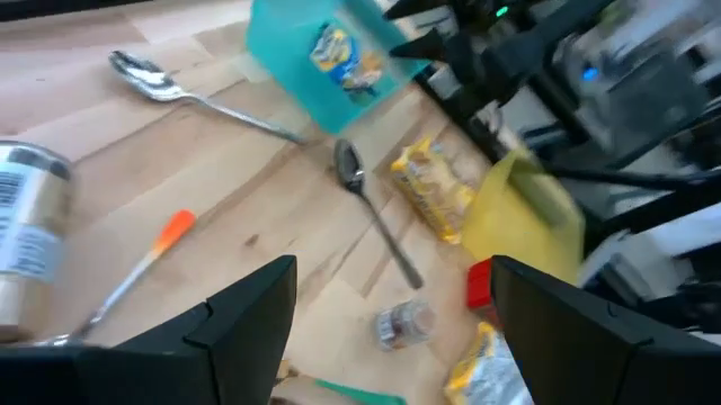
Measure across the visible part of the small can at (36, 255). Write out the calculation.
Actual size ≈ 11.3 cm
Endpoints: (36, 146), (36, 333)
Size in the image = 333 − 146 = 187 px
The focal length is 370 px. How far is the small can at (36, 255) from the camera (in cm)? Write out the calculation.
Depth = focal length × actual size / size in the image = 370 × 11.3 / 187 = 22.4 cm
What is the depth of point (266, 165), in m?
0.395
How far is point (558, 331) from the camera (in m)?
0.076
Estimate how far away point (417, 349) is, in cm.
39.8
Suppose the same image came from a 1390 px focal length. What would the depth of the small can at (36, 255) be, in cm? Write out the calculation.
Depth = focal length × actual size / size in the image = 1390 × 11.3 / 187 = 84.0 cm
